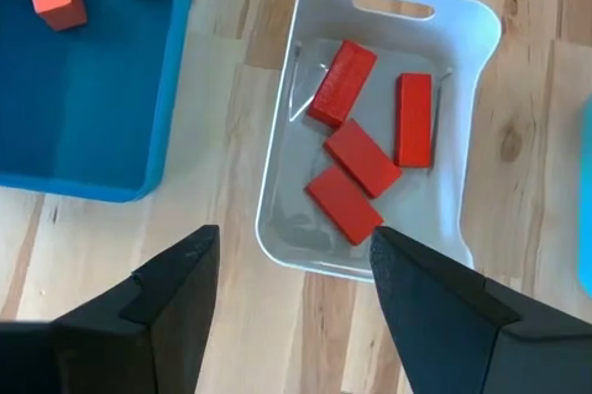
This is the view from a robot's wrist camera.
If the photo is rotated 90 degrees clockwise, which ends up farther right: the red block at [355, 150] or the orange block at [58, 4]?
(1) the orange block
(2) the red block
1
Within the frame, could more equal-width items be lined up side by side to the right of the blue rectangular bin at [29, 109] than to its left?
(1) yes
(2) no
1
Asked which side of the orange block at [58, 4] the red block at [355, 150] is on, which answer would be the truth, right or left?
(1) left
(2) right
2
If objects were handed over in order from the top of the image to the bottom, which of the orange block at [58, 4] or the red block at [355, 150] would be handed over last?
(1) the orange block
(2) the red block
2
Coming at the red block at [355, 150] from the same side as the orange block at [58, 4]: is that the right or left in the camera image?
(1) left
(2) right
1
